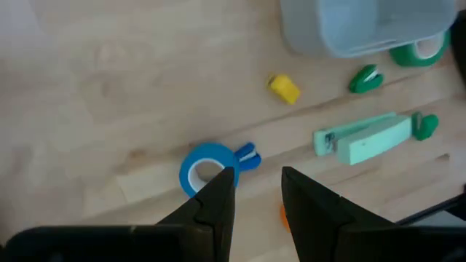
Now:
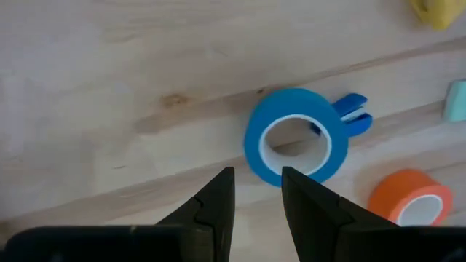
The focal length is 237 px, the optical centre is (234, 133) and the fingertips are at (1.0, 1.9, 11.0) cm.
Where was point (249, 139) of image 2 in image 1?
[180, 175]
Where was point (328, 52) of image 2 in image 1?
[229, 119]
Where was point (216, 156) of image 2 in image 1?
[164, 188]
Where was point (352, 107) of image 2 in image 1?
[246, 151]
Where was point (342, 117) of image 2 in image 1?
[240, 158]
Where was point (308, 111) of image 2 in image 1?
[216, 156]
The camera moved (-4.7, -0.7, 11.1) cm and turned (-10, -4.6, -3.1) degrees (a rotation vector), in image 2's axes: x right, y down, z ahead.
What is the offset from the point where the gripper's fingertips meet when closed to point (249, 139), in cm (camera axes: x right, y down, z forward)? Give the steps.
In image 1: (180, 175)
Lens distortion: small
Corrected for the turn = (180, 175) rotated by (10, 4.6, 3.1) degrees = (199, 131)
Parallax in x = 199 - 249 = -50 px
Pixels from centre = 199 - 234 = -35 px
Depth = (focal length * move right - pixels from centre * move ahead) / parallax = (237 * (-4.7) - (-35) * 11.1) / (-50) = (-1113.9 - (-388.5)) / (-50) = -725.4 / (-50) = 14.5 cm
Right of the camera = (x - centre x) * depth / focal length = (249 - 234) * 14.5 / 237 = 0.9 cm
Down from the camera = (y - centre y) * depth / focal length = (139 - 133) * 14.5 / 237 = 0.4 cm
From the fingertips = (right, down, depth) - fingertips = (0.9, 0.4, 14.5) - (1.0, 1.9, 11.0) = (-0.1, -1.5, 3.5) cm
Between the fingers? no
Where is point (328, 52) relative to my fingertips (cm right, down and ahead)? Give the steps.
In image 1: (229, 119)
Lens distortion: small
Corrected for the turn = (229, 119) rotated by (10, 4.6, 3.1) degrees = (250, 77)
Parallax in x = 250 - 328 = -78 px
Pixels from centre = 250 - 234 = 16 px
Depth = (focal length * move right - pixels from centre * move ahead) / parallax = (237 * (-4.7) - 16 * 11.1) / (-78) = (-1113.9 - 177.6) / (-78) = -1291.5 / (-78) = 16.6 cm
Right of the camera = (x - centre x) * depth / focal length = (328 - 234) * 16.6 / 237 = 6.6 cm
Down from the camera = (y - centre y) * depth / focal length = (52 - 133) * 16.6 / 237 = -5.7 cm
From the fingertips = (right, down, depth) - fingertips = (6.6, -5.7, 16.6) - (1.0, 1.9, 11.0) = (5.6, -7.6, 5.6) cm
Between the fingers? no
